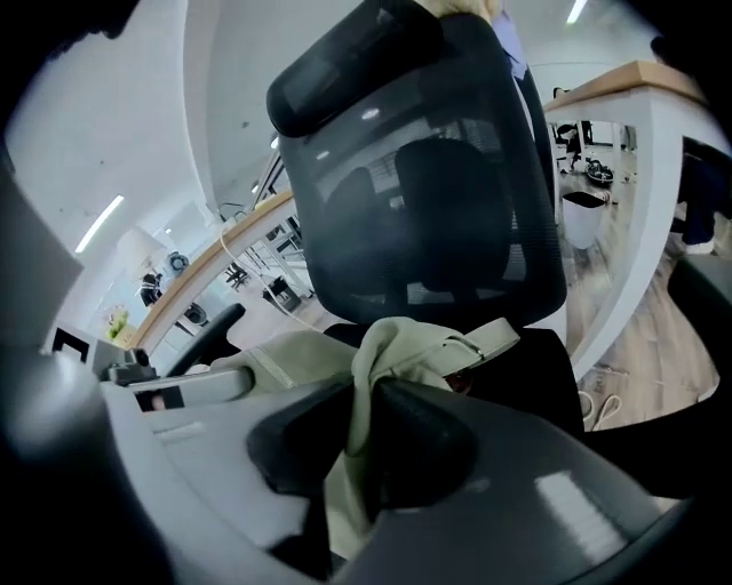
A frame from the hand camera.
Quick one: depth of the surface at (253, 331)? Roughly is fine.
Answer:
Approximately 72 in.
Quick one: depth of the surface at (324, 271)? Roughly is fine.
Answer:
Approximately 14 in.
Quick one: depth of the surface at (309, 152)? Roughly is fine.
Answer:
Approximately 12 in.
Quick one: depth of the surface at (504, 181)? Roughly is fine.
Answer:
Approximately 6 in.
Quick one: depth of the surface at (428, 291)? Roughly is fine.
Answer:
Approximately 11 in.
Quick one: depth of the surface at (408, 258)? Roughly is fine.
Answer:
Approximately 11 in.
